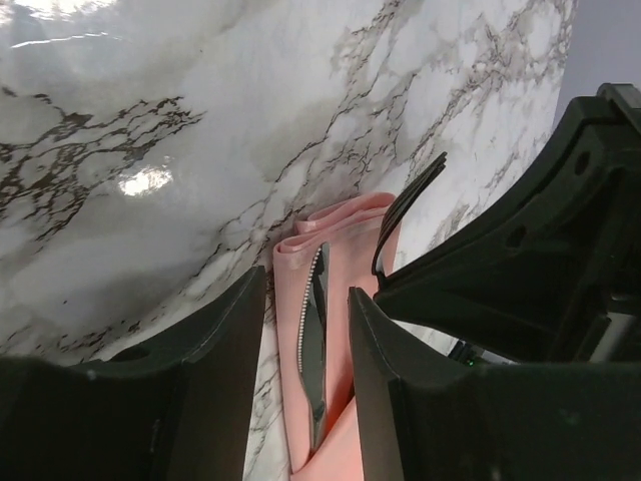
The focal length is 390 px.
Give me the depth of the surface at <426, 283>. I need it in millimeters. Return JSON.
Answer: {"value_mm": 174}
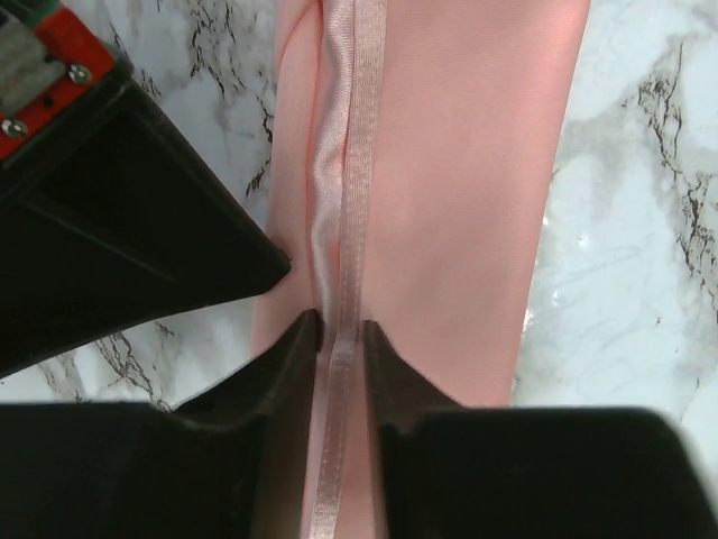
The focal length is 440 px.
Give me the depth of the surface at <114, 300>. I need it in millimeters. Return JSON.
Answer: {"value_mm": 96}
